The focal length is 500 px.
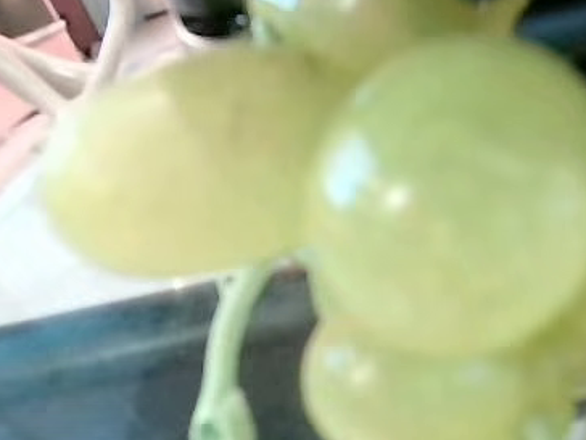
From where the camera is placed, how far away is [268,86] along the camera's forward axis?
7.8 centimetres

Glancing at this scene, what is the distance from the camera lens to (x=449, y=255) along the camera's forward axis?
71mm

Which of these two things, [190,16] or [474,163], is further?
[190,16]

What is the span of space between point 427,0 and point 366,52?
1.1 cm

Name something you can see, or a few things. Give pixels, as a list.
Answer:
- grapes [461, 210]

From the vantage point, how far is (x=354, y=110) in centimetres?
7.1

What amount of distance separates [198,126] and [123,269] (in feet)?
0.080

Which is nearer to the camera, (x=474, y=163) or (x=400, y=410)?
(x=474, y=163)

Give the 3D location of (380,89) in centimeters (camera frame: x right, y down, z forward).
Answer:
(1.2, -1.8, 6.8)

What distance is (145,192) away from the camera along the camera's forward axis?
7.5 cm

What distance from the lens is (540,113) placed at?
66 millimetres

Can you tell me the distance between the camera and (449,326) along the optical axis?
0.242 feet

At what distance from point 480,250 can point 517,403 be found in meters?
0.032

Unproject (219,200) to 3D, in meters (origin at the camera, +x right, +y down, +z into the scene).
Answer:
(-0.011, -0.003, 0.077)

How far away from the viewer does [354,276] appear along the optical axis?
0.250ft

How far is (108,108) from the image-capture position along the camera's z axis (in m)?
0.081
